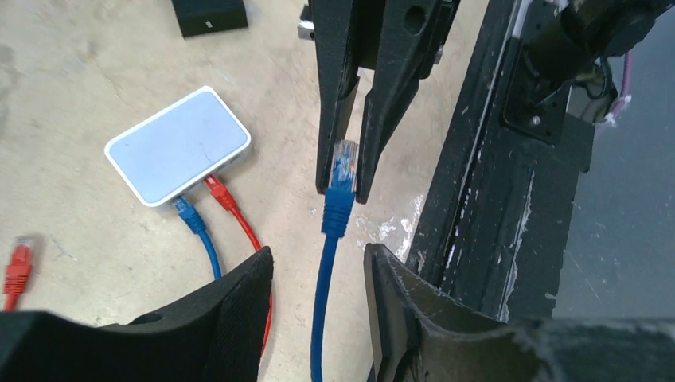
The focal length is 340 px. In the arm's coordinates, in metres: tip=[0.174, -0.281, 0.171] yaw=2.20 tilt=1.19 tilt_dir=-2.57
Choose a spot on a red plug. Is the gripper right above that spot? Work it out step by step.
Red plug: at (17, 270)
Spot straight below the gripper: (322, 253)
Gap right in the picture: about -0.217 m
Gap up in the picture: about 0.003 m
Picture right, in the arm's axes = (cos(yaw), sin(yaw)) = (cos(2.20), sin(2.20)) = (-0.589, 0.808)
Picture up, in the arm's axes = (-sin(yaw), cos(yaw)) = (-0.808, -0.589)
Move = gap right * picture right + gap up * picture up = -0.217 * (-0.589, 0.808) + 0.003 * (-0.808, -0.589) = (0.125, -0.177) m
Goal = tip + move = (0.174, -0.281) + (0.125, -0.177) = (0.299, -0.458) m
Length of the move = sqrt(0.125^2 + (-0.177)^2) = 0.217 m
Lined up (within 0.02 m)? 0.217 >= 0.02, so no
